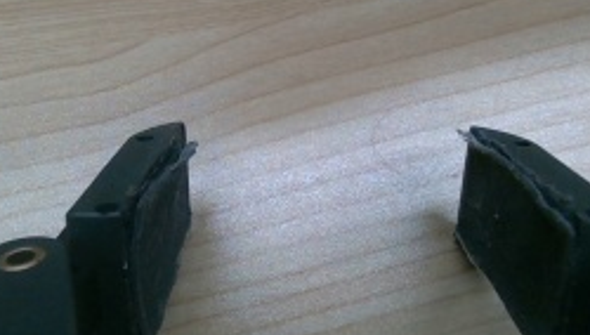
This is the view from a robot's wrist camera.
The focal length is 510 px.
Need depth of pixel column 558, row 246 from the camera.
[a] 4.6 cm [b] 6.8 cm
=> [b]
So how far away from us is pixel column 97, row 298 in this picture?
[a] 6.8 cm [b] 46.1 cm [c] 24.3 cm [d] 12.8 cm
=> [a]
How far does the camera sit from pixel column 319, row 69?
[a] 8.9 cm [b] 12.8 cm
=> [b]
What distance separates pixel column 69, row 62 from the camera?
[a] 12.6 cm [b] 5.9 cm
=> [a]
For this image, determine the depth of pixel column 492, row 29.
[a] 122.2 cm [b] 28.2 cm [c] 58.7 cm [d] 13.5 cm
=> [d]
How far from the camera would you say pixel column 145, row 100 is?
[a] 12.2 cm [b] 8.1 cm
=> [a]
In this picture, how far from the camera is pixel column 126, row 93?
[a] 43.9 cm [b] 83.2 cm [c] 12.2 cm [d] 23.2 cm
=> [c]
